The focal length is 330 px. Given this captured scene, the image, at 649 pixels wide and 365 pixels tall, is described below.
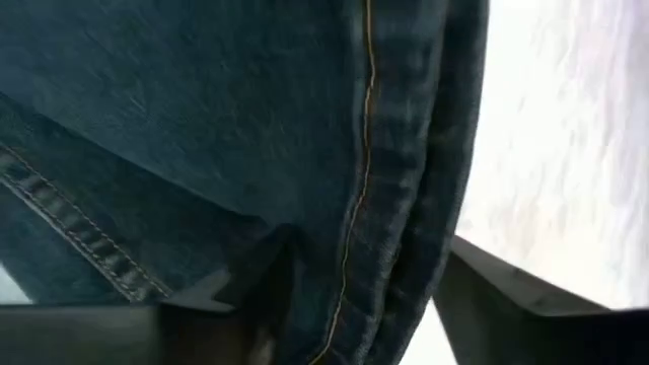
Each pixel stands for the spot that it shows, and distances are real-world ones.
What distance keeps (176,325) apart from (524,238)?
0.520 ft

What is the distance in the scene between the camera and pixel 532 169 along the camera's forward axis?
15.0 cm

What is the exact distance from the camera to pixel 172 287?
110 millimetres

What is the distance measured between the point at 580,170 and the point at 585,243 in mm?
34

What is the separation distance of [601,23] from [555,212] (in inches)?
3.47

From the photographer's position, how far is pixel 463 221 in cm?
15.2

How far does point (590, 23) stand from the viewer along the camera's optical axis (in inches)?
5.80

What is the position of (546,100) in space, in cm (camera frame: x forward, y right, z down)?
(14.9, 10.2, -3.8)

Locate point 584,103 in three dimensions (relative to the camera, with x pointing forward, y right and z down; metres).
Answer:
(0.148, 0.119, -0.037)

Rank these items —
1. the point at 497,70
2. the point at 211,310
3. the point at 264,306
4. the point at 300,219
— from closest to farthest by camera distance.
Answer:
the point at 211,310, the point at 264,306, the point at 300,219, the point at 497,70

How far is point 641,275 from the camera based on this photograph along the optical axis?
5.92 inches

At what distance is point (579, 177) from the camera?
0.491 ft

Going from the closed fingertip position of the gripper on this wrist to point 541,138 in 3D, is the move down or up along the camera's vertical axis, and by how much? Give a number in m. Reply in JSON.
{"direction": "up", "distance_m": 0.040}

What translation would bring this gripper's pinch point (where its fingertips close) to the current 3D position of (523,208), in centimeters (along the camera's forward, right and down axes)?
(4.2, 8.2, -0.7)

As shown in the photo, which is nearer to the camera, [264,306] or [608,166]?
[264,306]

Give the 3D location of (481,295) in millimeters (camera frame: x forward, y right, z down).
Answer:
(71, 34, 24)

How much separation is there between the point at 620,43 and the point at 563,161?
0.193 ft

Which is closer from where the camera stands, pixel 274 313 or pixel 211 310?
pixel 211 310

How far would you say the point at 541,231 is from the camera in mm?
151

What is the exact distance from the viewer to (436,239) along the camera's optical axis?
0.294ft

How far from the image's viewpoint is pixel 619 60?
0.15 m

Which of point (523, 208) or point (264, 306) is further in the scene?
point (523, 208)

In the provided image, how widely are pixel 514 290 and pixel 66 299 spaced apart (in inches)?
5.09

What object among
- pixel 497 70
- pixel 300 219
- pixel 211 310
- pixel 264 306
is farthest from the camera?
pixel 497 70

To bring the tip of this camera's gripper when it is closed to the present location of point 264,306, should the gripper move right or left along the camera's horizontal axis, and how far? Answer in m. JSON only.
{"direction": "left", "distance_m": 0.024}

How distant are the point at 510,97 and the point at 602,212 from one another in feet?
0.22

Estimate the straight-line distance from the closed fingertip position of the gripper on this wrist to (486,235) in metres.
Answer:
0.08
